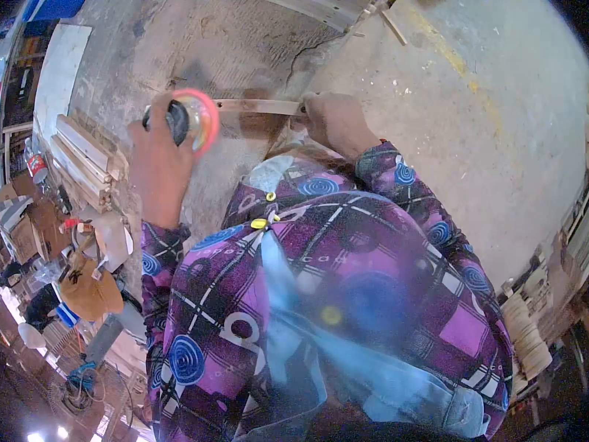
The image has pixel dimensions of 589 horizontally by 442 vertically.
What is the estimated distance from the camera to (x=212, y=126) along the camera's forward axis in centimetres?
30.9

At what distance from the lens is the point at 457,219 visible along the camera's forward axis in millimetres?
1336

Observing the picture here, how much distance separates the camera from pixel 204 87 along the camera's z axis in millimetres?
328

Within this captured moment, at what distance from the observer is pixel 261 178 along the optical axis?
30.2 cm

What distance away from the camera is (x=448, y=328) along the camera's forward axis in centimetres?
11.6

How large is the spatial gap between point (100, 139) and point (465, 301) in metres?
0.740

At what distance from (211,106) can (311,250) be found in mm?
280

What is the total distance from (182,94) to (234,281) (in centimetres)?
30.0

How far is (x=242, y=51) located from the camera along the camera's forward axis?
29.1 cm

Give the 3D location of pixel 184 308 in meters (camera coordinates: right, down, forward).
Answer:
(-0.089, 0.071, 0.159)

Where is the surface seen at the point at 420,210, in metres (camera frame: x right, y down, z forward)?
(0.167, -0.015, 0.267)

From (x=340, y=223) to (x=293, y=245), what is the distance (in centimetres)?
3.8

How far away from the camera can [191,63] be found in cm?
30.4

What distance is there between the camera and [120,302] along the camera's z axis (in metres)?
0.550

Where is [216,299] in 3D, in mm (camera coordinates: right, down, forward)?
(-57, 57, 152)

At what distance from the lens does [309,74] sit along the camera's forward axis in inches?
11.96

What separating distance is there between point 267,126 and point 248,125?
0.033m
